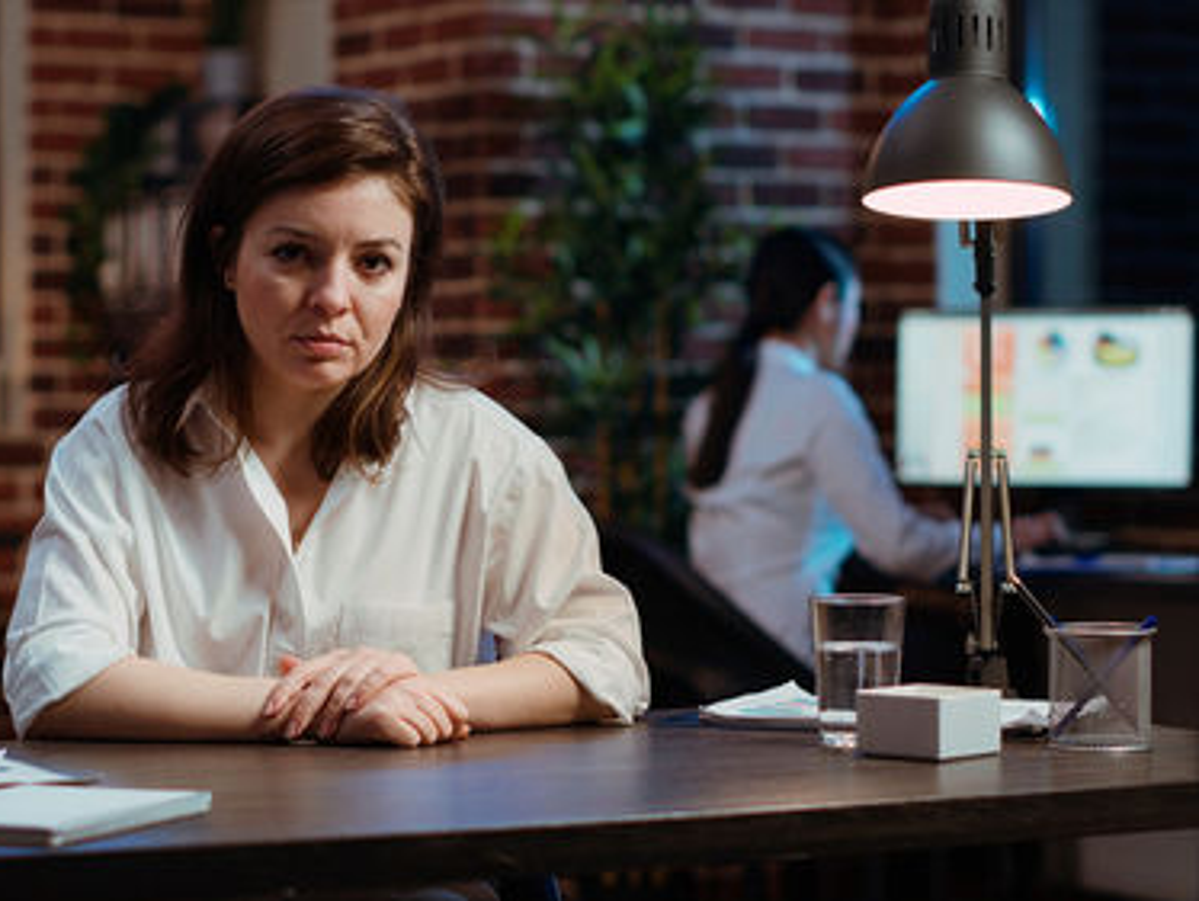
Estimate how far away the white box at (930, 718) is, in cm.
245.2
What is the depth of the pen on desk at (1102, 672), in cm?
250.8
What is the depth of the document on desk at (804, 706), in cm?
265.6
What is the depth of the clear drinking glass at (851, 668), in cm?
254.8
